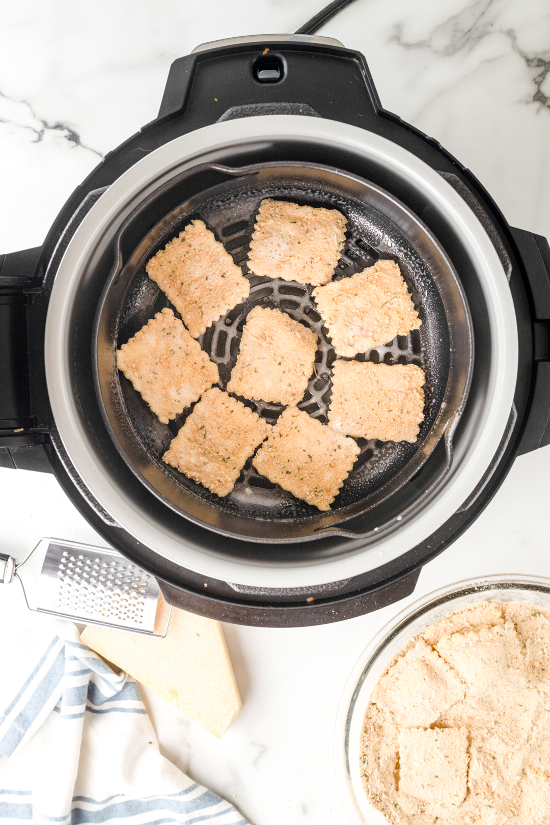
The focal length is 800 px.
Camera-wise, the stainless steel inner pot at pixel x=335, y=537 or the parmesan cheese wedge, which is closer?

The stainless steel inner pot.

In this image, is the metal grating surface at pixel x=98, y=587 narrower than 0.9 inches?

No.

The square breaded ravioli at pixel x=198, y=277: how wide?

1.8 inches.

